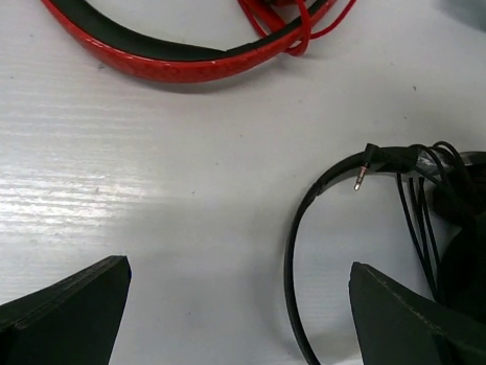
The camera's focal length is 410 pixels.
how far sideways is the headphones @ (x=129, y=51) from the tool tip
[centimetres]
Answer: Should be 5.4 cm to the left.
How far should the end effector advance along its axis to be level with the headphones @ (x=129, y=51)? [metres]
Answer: 0.106 m ahead.
